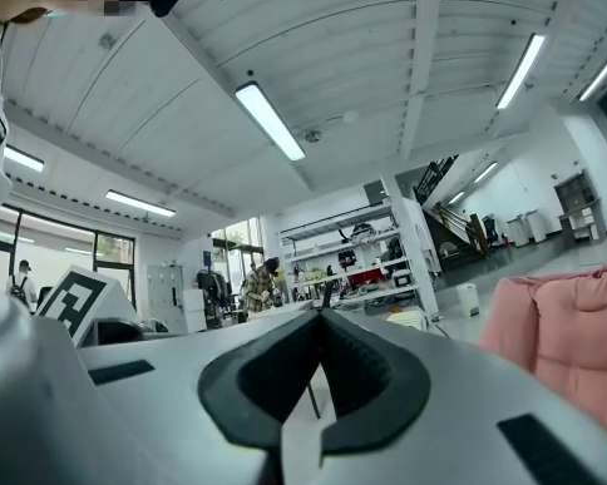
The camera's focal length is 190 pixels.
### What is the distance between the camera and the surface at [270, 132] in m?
Its depth is about 1.78 meters.

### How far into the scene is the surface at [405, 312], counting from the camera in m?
1.91 meters from the camera.

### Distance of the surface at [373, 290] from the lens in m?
Close to 2.98 meters.

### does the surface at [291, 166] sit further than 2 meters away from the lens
Yes

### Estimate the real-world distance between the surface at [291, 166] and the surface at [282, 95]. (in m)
Close to 1.20 meters.

